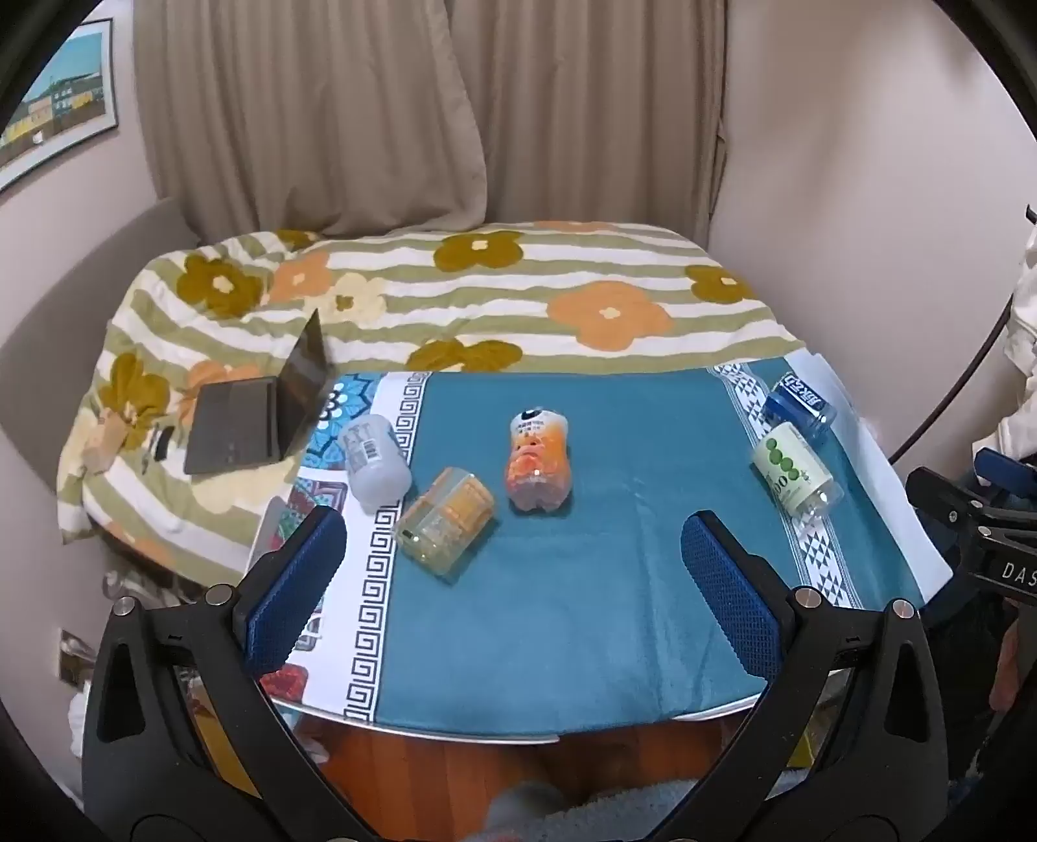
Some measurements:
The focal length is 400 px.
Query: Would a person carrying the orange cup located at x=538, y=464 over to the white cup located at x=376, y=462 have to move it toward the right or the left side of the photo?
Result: Left.
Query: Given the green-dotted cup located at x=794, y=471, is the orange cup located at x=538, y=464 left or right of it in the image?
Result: Left.
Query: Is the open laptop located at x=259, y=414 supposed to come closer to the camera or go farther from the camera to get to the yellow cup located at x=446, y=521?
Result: Closer.
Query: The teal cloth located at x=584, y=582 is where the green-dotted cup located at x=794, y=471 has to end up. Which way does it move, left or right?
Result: Left.
